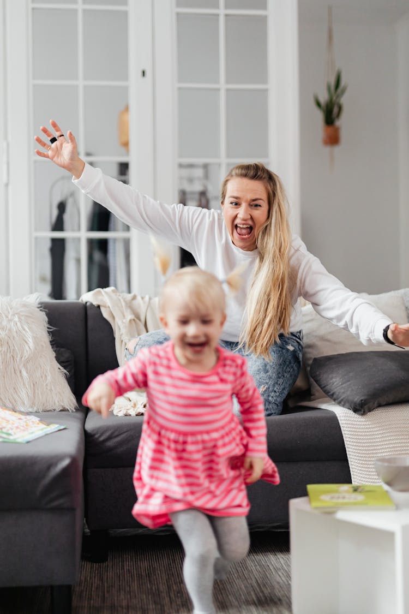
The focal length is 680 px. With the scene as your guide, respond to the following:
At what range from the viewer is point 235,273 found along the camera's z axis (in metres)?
1.45

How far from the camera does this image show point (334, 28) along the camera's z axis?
4672mm

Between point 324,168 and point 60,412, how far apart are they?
305cm

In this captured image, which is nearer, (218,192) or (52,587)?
(52,587)

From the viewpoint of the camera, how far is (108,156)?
323 cm

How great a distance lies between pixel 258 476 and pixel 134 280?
6.21ft

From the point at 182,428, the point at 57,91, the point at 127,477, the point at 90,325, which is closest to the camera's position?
the point at 182,428

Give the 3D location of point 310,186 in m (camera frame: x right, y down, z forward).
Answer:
(0.74, -0.84, 4.71)

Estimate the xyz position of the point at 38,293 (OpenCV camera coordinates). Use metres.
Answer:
(-0.66, -0.05, 2.71)

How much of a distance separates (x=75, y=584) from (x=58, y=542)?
1.01 feet

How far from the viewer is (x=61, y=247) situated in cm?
321

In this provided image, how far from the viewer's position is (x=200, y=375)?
139cm

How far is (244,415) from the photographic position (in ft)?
4.85

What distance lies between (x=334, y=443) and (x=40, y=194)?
1874 mm

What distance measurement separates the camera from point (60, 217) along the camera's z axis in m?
3.21

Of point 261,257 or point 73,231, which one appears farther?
point 73,231

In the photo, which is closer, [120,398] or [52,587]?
[52,587]

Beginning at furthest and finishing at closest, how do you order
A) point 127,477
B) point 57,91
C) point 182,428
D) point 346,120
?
point 346,120 → point 57,91 → point 127,477 → point 182,428

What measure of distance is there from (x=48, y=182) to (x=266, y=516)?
1.91 metres

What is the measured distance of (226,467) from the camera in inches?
55.6

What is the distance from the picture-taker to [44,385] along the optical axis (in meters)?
2.36

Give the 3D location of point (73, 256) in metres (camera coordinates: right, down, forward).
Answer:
(-0.63, -0.24, 3.23)

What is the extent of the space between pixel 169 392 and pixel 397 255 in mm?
3735
